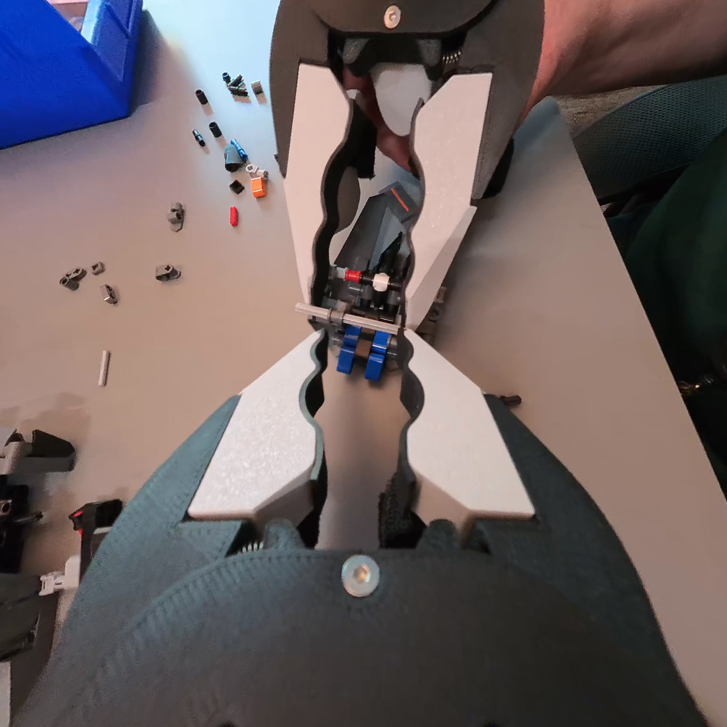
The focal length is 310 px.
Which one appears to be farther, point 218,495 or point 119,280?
point 119,280

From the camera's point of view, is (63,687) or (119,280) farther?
(119,280)

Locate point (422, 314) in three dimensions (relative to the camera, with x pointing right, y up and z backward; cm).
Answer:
(2.8, 2.3, -14.6)

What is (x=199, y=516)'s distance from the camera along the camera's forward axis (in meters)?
0.062

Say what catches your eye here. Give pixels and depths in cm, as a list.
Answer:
- grey axle (103, 367): 19.9 cm
- sub-assembly (365, 291): 16.1 cm
- blue bricks (375, 367): 16.2 cm
- blue bin (59, 70): 23.9 cm
- red pin (233, 216): 22.4 cm

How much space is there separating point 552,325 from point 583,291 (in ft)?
0.095

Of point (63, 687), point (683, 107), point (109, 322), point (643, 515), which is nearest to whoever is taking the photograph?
point (63, 687)

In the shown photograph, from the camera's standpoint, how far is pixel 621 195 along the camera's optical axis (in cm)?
26.5

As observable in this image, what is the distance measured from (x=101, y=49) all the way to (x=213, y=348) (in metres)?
0.264

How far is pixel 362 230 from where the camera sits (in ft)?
0.642

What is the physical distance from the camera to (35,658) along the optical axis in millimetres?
148

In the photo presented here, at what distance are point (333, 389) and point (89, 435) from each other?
155 millimetres

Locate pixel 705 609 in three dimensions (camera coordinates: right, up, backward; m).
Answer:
(0.145, -0.104, -0.129)

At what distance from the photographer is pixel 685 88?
270mm

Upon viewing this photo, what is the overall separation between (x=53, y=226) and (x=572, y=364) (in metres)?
0.394

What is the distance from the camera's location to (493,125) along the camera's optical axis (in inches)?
4.28

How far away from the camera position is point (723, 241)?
15.3 cm

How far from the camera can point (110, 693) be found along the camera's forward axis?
38 mm
